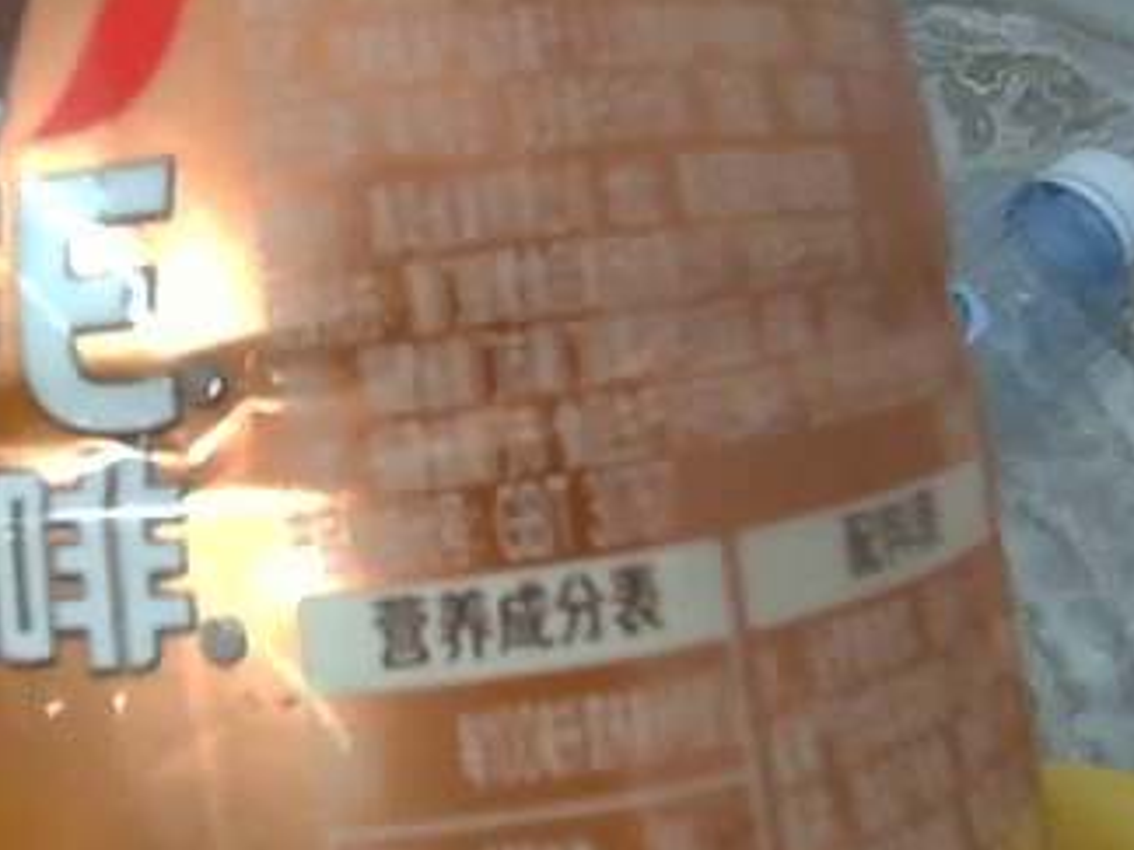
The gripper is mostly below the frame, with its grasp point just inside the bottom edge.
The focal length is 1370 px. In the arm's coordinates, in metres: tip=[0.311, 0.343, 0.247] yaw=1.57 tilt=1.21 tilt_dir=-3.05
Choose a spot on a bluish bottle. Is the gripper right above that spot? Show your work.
Bluish bottle: pixel (1037, 271)
Where the gripper would land: (461, 840)
Gap right in the picture ≈ 0.114 m
Gap up in the picture ≈ 0.226 m
Picture right, in the arm's axes = (cos(yaw), sin(yaw)) = (cos(1.57), sin(1.57)) = (0.001, 1.000)
Picture up, in the arm's axes = (-sin(yaw), cos(yaw)) = (-1.000, 0.001)
Move = gap right × picture right + gap up × picture up = 0.114 × (0.001, 1.000) + 0.226 × (-1.000, 0.001) = (-0.226, 0.114) m
New position = tip + move = (0.311, 0.343) + (-0.226, 0.114) = (0.085, 0.457) m
Distance to move = √((-0.226)² + 0.114²) = 0.253 m
Lined up (within 0.02 m)? 0.253 ≥ 0.02, so no
